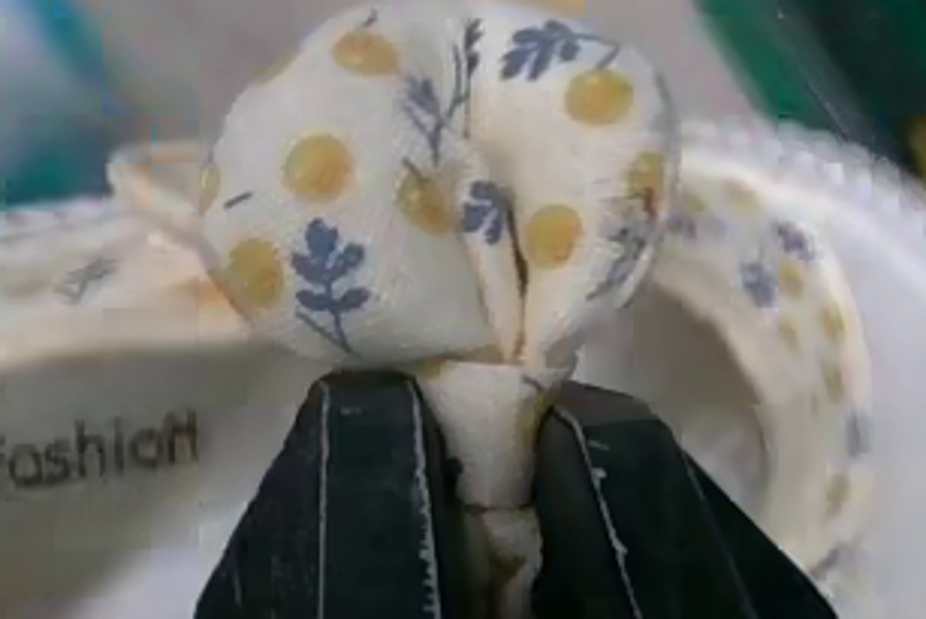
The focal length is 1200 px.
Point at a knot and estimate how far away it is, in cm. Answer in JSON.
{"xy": [435, 191], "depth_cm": 9.3}
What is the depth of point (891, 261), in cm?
13.9
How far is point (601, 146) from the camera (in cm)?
9.3
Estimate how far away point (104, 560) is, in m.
0.130
